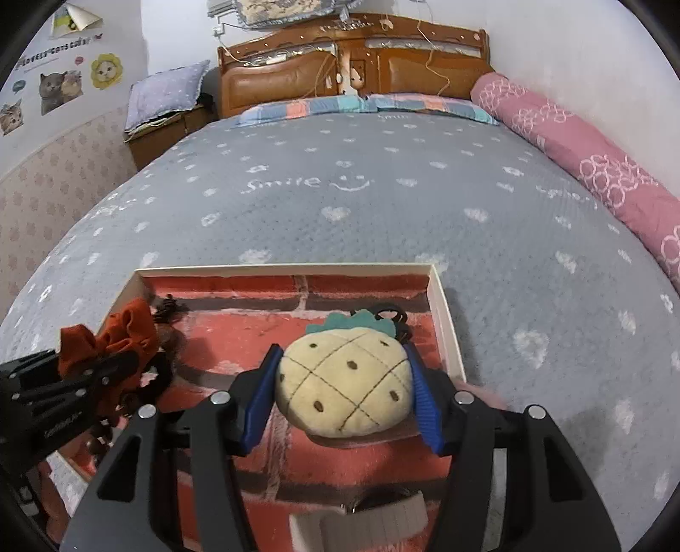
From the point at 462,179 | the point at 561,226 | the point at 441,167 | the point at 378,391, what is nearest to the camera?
the point at 378,391

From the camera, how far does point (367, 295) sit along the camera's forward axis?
24.0 centimetres

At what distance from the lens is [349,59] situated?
3.801 ft

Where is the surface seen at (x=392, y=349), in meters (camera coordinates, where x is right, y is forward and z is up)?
(0.021, 0.102, -0.028)

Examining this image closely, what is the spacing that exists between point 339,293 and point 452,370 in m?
0.12

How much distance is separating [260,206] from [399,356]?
0.36 meters

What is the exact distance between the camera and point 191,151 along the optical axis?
2.654 feet

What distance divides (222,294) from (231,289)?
0.01 meters

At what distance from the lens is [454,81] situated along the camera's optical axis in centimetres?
110.9

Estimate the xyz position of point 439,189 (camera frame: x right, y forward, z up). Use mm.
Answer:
(166, 402, 150)

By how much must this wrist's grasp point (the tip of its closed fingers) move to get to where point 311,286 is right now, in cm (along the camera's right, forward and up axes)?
(-2.8, 11.3, 2.9)

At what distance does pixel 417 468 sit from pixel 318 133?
2.788ft

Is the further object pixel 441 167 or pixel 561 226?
pixel 441 167

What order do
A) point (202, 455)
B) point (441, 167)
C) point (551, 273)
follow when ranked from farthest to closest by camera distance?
point (441, 167)
point (551, 273)
point (202, 455)

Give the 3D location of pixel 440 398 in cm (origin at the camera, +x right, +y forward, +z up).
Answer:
(3.2, 7.5, -3.9)

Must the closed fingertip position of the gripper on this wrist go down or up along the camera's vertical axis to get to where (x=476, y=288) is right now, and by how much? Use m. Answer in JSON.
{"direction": "up", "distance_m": 0.027}

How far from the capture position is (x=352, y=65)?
117.6cm

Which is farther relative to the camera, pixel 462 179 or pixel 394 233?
pixel 462 179

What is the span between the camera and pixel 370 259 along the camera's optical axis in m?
0.28

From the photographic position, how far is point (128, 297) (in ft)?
0.74

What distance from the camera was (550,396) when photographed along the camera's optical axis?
0.476 ft

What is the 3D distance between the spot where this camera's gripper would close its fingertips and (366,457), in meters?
0.08

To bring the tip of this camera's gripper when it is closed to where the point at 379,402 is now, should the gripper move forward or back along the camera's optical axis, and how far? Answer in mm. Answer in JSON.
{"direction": "back", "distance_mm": 44}

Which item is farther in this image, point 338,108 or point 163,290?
point 338,108

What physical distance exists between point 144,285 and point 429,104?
4.302 ft

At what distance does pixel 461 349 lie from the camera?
0.634 feet

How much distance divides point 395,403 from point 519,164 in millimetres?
711
